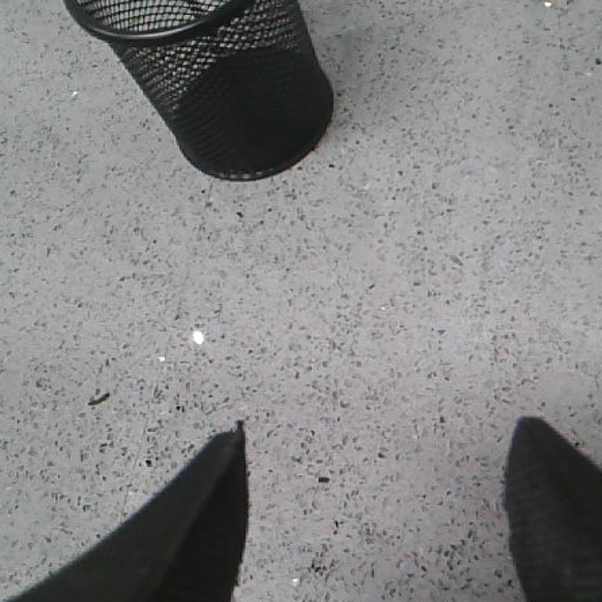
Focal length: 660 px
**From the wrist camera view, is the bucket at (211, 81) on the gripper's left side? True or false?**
True.

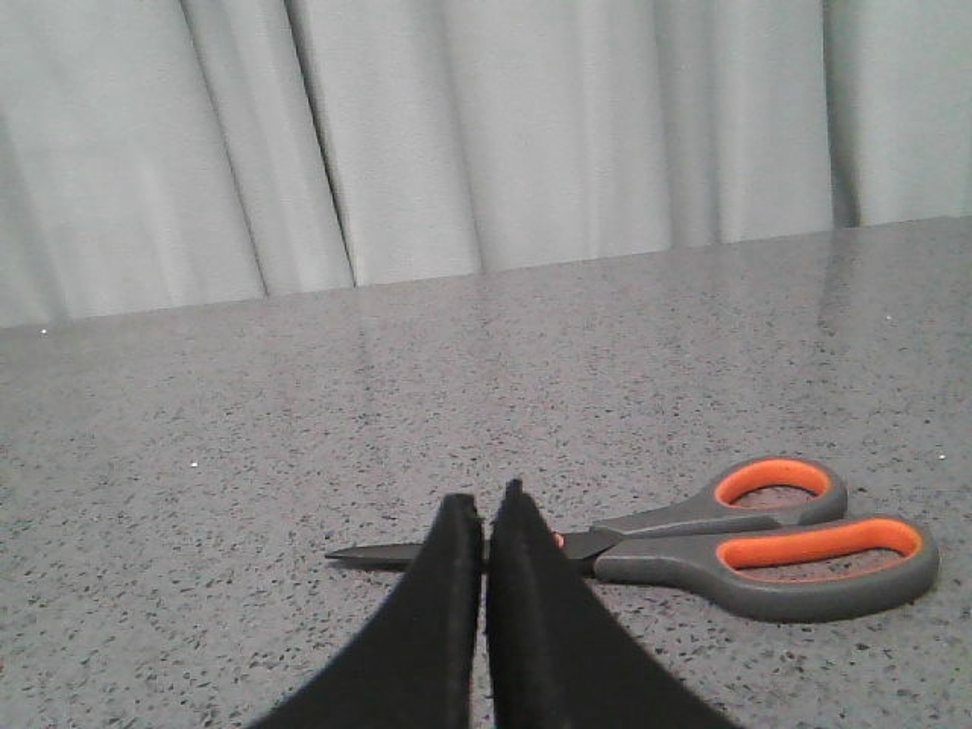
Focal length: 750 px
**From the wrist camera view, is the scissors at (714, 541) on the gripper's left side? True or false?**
False.

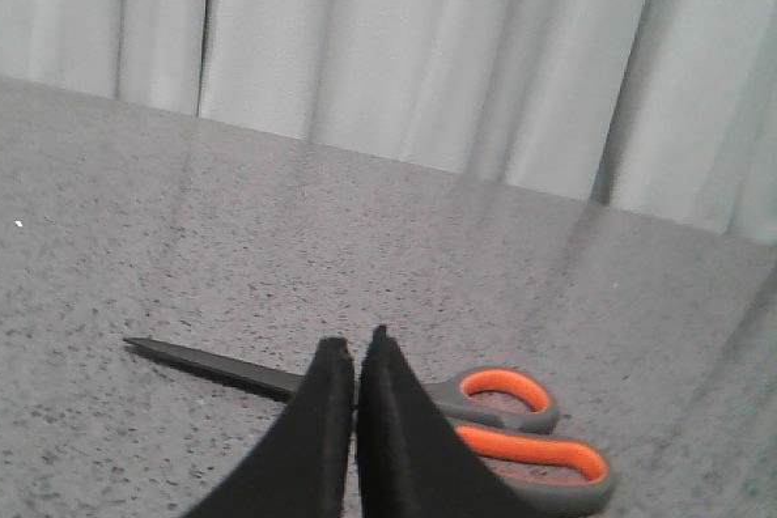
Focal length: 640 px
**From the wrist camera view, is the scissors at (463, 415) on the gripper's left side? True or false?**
False.

